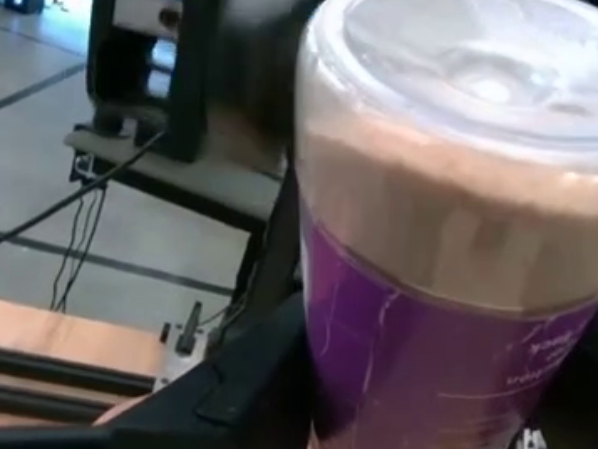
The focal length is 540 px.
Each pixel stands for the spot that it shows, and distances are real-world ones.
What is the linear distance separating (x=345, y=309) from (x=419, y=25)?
0.122 feet

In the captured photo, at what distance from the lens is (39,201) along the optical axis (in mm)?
2777

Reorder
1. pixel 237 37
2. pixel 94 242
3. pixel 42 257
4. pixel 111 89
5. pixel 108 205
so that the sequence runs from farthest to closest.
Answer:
pixel 108 205 > pixel 94 242 > pixel 42 257 > pixel 111 89 > pixel 237 37

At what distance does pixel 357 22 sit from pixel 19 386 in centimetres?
66.5

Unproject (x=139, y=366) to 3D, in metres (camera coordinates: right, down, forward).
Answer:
(-0.196, 0.177, 0.711)

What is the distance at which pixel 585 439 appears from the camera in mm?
75

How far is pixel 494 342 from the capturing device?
0.211 ft

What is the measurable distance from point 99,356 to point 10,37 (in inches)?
202.65

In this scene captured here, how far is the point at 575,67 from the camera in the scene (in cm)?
6.3

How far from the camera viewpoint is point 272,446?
7.4cm

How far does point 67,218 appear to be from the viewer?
2727 mm

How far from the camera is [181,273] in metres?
2.602

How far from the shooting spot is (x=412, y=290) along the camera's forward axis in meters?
0.062

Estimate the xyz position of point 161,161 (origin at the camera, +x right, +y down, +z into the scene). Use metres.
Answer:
(-0.238, -0.111, 0.989)

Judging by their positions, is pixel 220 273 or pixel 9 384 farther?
pixel 220 273

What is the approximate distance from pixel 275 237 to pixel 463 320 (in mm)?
513

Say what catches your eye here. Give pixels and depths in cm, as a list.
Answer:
- tub (483, 223): 5.4 cm

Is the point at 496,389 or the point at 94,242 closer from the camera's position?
the point at 496,389
